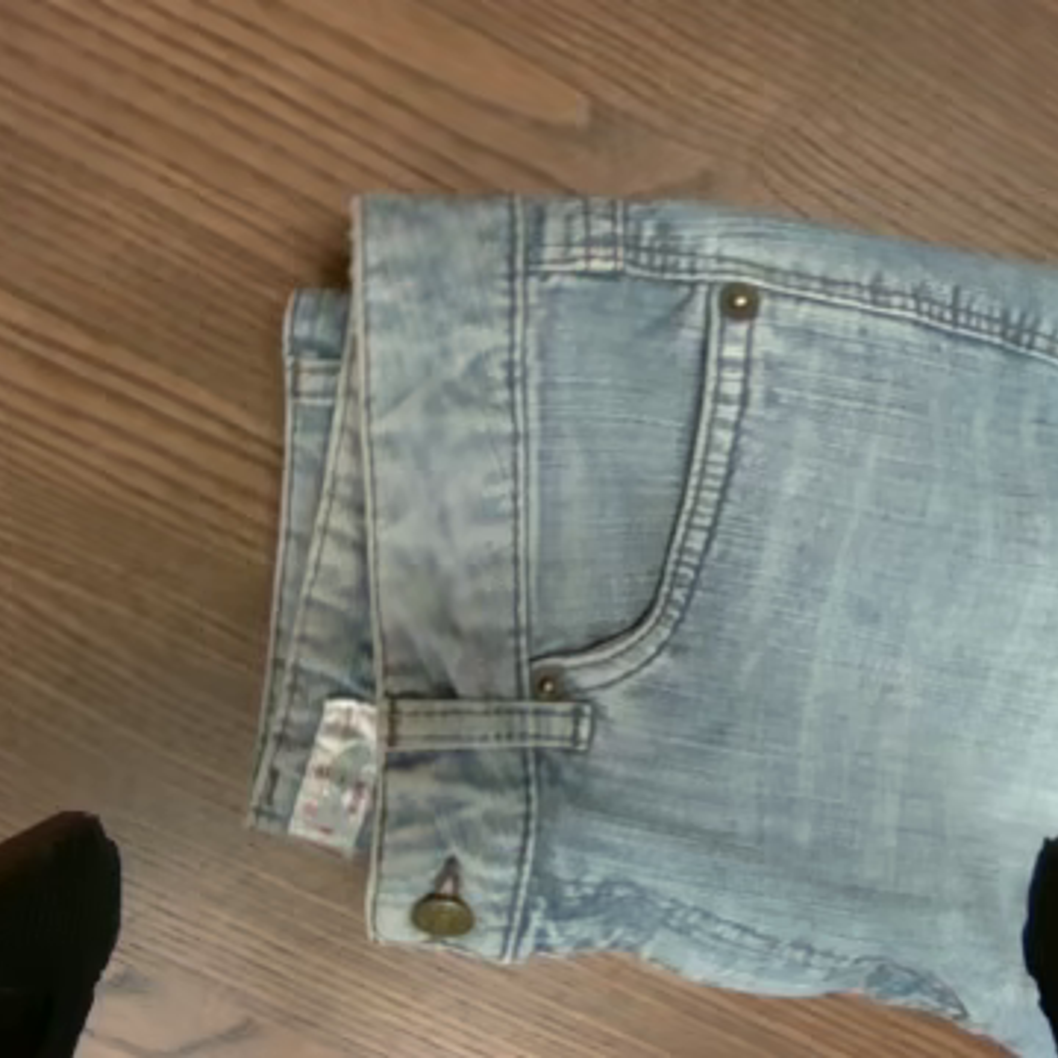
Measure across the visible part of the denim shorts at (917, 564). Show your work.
True span ≈ 22.4 cm
Edges: (857, 991), (961, 254)
Span in pixels = √((961 - 857)² + (991 - 254)²) = 744 px
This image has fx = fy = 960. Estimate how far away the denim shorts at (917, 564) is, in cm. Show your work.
Distance = focal length × true span / span in pixels = 960 × 22.4 / 744 = 28.9 cm
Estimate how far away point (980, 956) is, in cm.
29.0
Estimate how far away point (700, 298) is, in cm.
26.6
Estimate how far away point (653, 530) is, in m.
0.271
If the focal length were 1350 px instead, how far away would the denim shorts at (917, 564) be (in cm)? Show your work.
Distance = focal length × true span / span in pixels = 1350 × 22.4 / 744 = 40.6 cm
